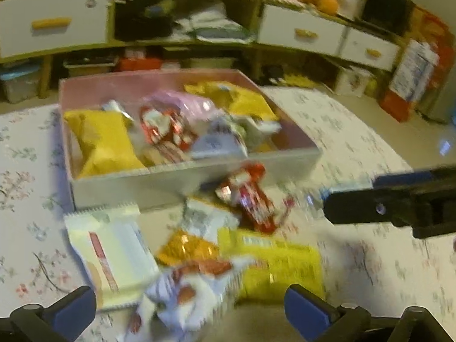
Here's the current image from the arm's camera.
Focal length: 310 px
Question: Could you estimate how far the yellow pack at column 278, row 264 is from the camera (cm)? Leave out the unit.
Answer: 21.9

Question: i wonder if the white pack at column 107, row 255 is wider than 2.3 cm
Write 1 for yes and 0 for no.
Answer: 1

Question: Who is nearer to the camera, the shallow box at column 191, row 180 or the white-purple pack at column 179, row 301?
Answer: white-purple pack

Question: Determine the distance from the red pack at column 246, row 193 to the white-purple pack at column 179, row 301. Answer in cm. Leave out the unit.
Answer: 13.5

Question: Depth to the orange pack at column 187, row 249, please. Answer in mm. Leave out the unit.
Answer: 241

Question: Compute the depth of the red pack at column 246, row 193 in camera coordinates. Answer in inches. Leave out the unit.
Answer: 10.5

